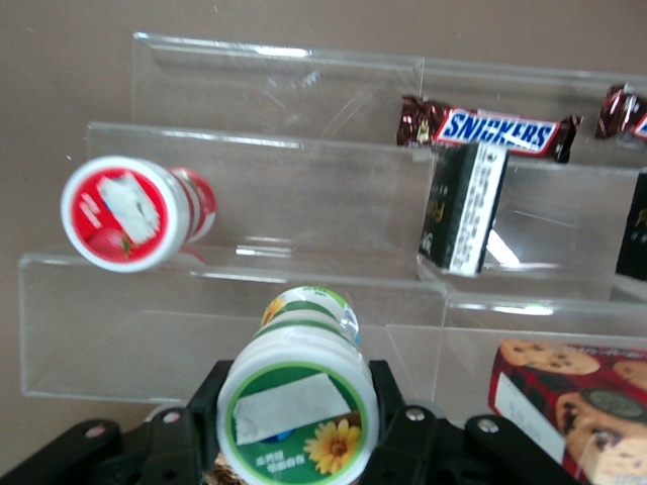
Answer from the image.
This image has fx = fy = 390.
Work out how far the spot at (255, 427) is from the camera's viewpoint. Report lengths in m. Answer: 0.124 metres
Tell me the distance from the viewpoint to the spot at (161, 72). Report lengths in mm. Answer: 334 millimetres
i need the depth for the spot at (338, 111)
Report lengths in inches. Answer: 13.5 inches
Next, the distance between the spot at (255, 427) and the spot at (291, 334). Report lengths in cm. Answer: 3.1 centimetres
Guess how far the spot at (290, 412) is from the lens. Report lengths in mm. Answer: 124 millimetres
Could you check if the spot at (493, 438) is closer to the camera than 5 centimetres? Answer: no
